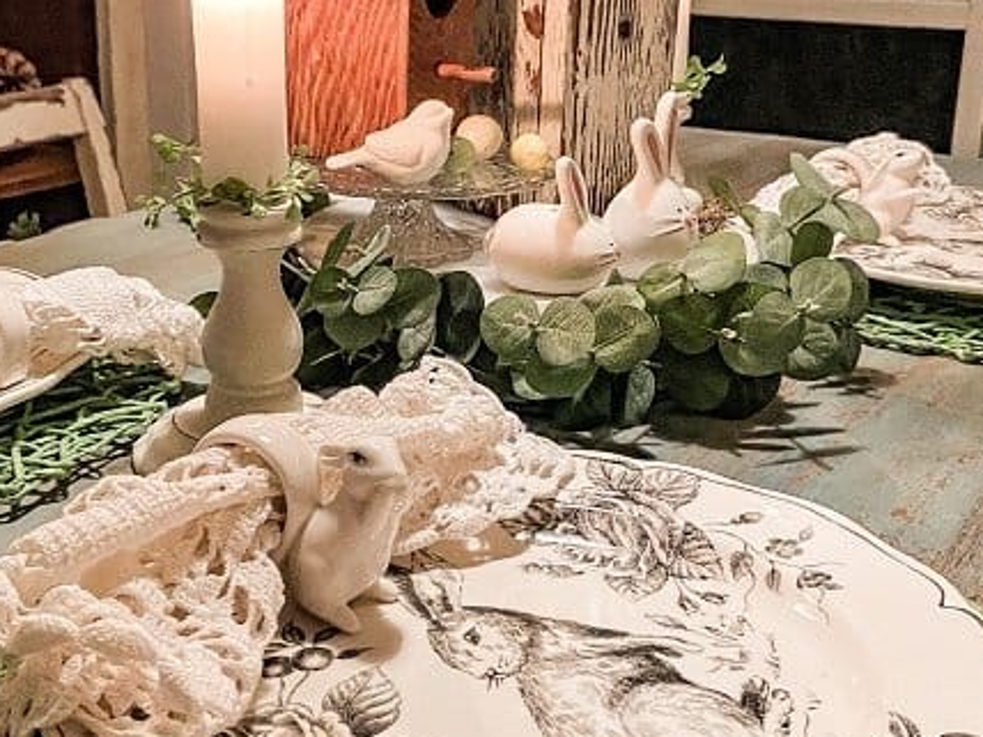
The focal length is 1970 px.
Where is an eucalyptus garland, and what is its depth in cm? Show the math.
Pixel: (612, 327)
Edge pixels: (304, 350), (864, 299)
Apparent size = √((864 - 304)² + (350 - 299)²) = 562 px
Real size ≈ 25.0 cm
Depth = focal length · real size / apparent size = 1970 · 25.0 / 562 = 87.6 cm
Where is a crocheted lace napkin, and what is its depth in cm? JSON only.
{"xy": [191, 579], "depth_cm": 63.5}
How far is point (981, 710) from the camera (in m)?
0.597
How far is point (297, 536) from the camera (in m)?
0.663
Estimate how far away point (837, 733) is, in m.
0.609
